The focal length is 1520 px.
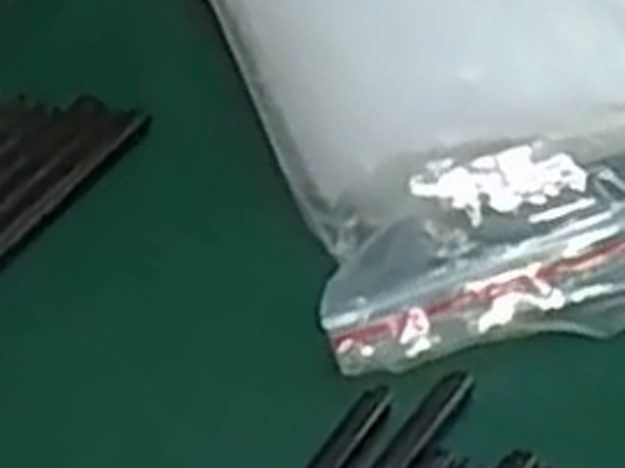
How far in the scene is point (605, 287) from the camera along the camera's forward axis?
35.2 centimetres

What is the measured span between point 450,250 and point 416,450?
48 millimetres

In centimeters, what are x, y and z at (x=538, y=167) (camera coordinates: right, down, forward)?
(5.3, -1.6, 35.7)

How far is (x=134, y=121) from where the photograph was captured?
0.431 m

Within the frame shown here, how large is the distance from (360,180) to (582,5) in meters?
0.084

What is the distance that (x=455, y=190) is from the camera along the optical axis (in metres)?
0.356

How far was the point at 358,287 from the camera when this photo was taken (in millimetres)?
361

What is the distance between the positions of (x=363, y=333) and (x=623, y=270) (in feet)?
0.206

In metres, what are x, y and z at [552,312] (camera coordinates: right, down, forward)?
(0.056, 0.018, 0.351)

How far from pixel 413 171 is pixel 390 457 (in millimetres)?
68

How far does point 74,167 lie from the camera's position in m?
0.422

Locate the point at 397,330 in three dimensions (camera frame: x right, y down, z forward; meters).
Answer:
(0.020, 0.022, 0.349)

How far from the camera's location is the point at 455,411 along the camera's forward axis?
1.162 ft

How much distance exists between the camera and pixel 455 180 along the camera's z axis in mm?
356

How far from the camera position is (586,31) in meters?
0.397

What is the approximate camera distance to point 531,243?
355mm
